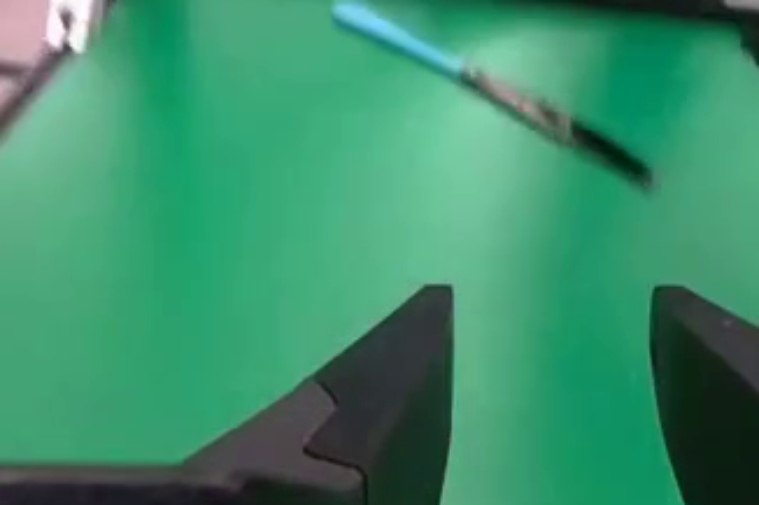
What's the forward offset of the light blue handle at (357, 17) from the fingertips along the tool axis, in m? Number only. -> 0.377
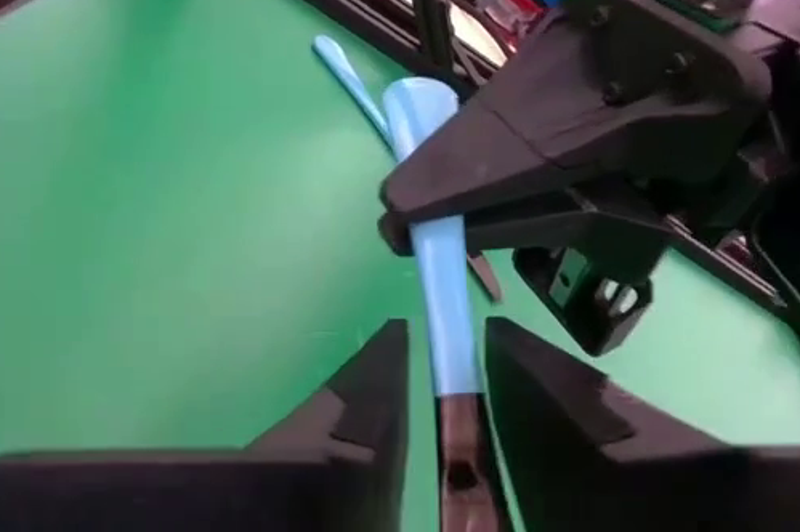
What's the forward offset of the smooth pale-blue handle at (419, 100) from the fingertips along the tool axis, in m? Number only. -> 0.038
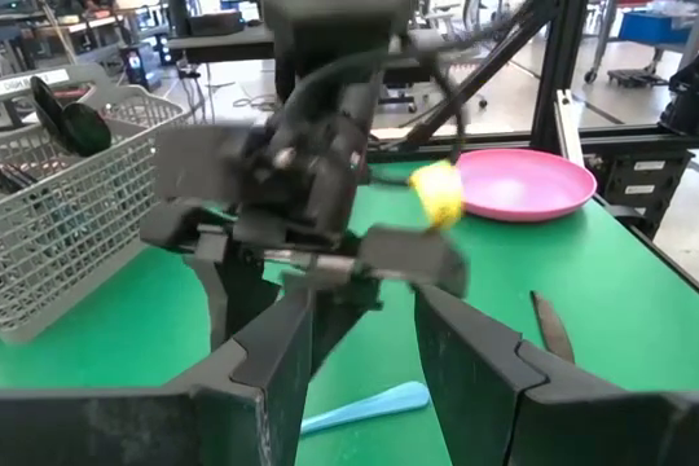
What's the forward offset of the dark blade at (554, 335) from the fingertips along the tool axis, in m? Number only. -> 0.198
